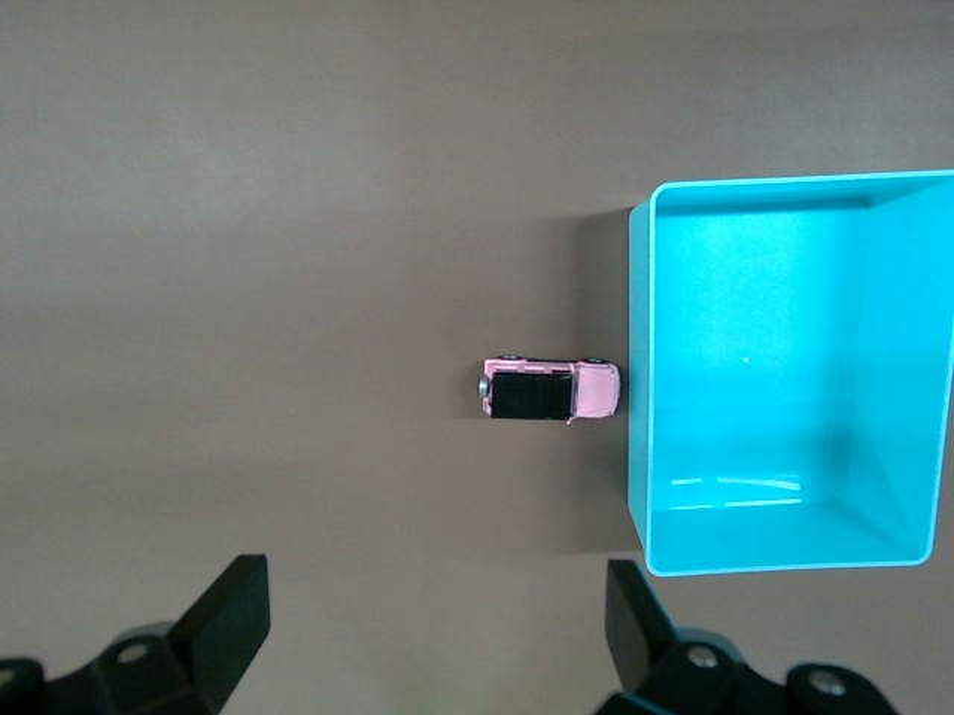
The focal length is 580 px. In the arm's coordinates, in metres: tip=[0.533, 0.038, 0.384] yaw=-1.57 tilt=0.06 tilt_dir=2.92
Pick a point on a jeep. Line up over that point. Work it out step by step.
Jeep: at (547, 389)
Where the gripper would land: (470, 361)
Offset right in the picture ≈ 0.065 m
Offset up in the picture ≈ -0.021 m
Picture right, in the arm's axes = (cos(yaw), sin(yaw)) = (cos(-1.57), sin(-1.57)) = (0.001, -1.000)
Picture up, in the arm's axes = (-sin(yaw), cos(yaw)) = (1.000, 0.001)
Move = offset right × picture right + offset up × picture up = 0.065 × (0.001, -1.000) + (-0.021) × (1.000, 0.001) = (-0.021, -0.065) m
Goal = tip + move = (0.533, 0.038) + (-0.021, -0.065) = (0.512, -0.027) m
Length of the move = √((-0.021)² + (-0.065)²) = 0.068 m
Lined up before moving (within 0.02 m)? 0.068 ≥ 0.02, so no
